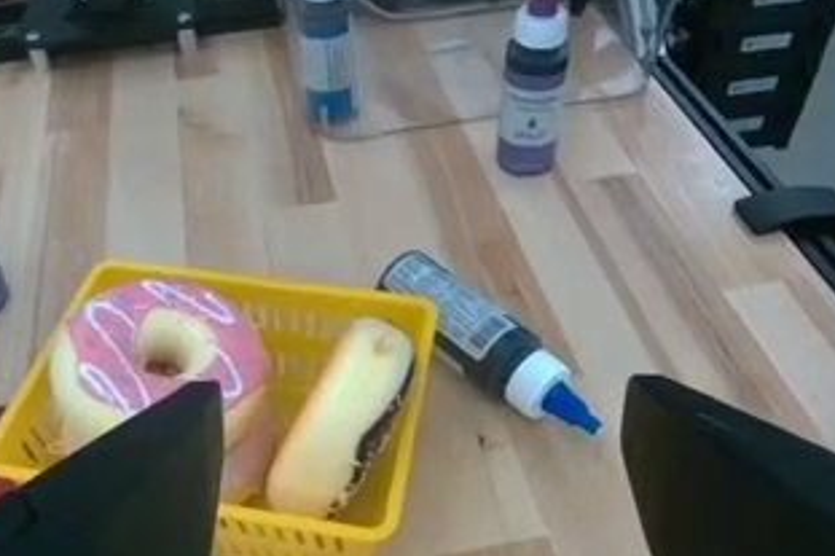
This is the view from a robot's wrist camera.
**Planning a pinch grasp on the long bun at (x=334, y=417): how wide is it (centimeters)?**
approximately 3 centimeters

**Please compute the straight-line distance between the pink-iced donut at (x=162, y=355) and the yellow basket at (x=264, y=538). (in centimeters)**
approximately 8 centimeters

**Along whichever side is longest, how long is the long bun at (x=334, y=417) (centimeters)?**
approximately 8 centimeters

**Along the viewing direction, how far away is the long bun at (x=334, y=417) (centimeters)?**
approximately 30 centimeters

